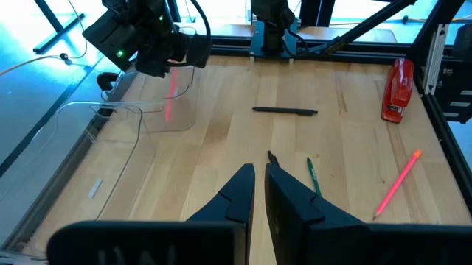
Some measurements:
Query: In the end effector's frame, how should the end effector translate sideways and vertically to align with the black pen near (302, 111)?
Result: right: 5.2 in / down: 3.0 in
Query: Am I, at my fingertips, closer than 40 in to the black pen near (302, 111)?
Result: yes
